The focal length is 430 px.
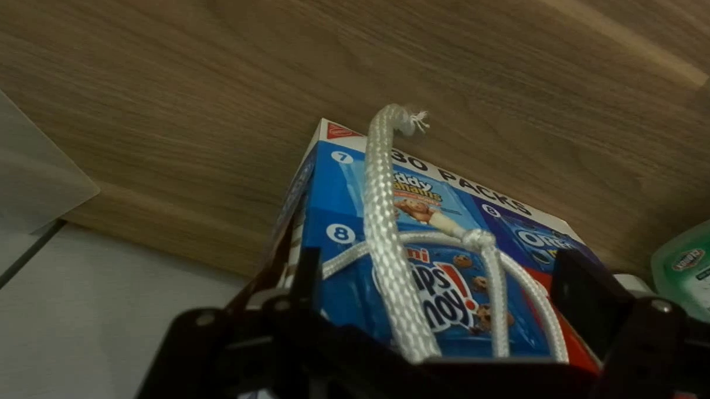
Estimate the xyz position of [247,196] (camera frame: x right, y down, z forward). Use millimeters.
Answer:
(-93, -3, 372)

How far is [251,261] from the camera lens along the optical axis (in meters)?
0.411

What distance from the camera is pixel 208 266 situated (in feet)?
1.382

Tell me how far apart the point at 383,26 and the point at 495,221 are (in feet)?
0.511

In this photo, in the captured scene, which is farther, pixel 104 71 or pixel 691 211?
pixel 691 211

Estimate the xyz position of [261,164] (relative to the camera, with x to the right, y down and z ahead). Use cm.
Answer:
(-7.7, -2.9, 35.5)

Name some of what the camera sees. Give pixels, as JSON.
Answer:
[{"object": "knot", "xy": [479, 239]}]

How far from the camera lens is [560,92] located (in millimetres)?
323

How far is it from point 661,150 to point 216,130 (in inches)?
14.06

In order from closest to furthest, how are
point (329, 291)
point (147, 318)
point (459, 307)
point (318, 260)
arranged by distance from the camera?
point (318, 260) → point (329, 291) → point (459, 307) → point (147, 318)

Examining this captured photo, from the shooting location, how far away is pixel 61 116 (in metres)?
0.332

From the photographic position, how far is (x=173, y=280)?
39.7 centimetres

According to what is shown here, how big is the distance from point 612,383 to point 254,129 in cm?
30.3

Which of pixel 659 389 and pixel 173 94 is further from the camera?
pixel 173 94

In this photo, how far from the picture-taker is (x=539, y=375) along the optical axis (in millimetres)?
91

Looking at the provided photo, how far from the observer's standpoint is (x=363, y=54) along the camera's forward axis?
310 millimetres

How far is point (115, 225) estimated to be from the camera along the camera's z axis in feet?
1.271

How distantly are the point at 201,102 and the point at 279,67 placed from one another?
2.65 inches
